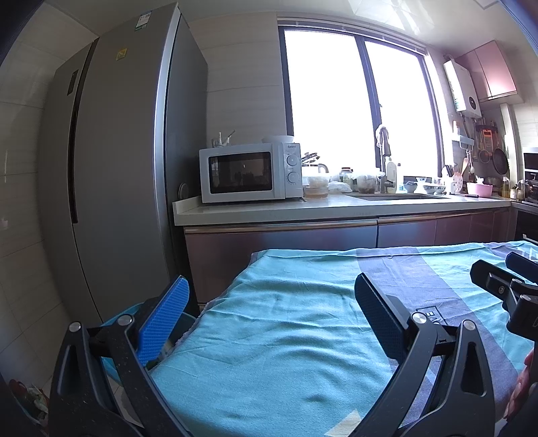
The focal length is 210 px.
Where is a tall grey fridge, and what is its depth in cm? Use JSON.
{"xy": [122, 135], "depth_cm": 55.4}
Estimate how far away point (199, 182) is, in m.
1.022
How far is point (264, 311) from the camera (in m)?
0.278
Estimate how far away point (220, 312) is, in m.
0.273
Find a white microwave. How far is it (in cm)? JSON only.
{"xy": [266, 170], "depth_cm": 86.5}
